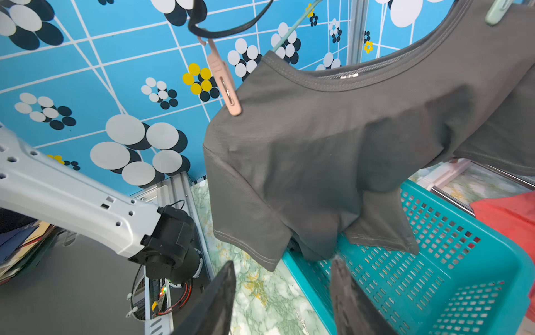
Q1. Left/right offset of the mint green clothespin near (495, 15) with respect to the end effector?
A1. Right: 0.212 meters

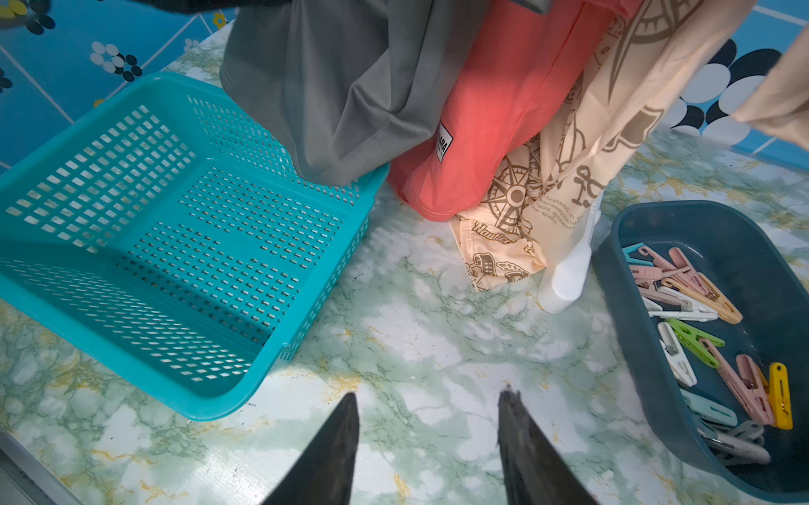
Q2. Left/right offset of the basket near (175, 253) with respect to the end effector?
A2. Left: 0.309 meters

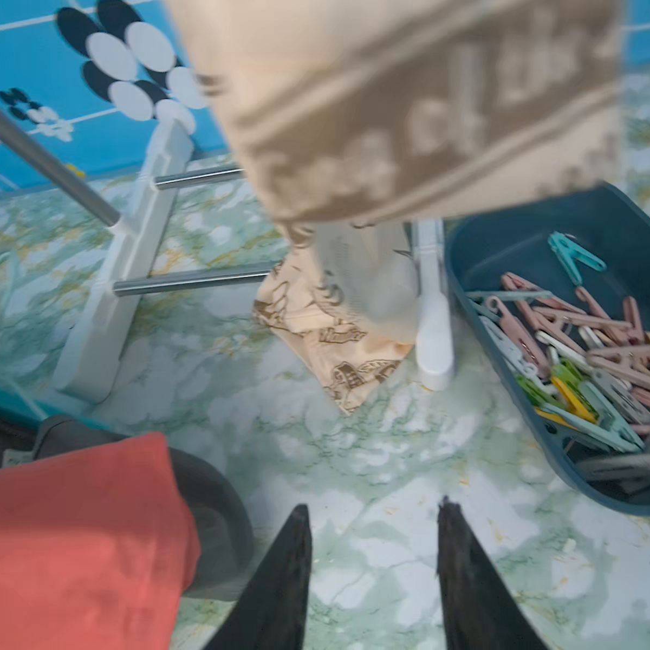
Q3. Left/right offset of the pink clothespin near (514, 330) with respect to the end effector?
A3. Right: 0.134 meters

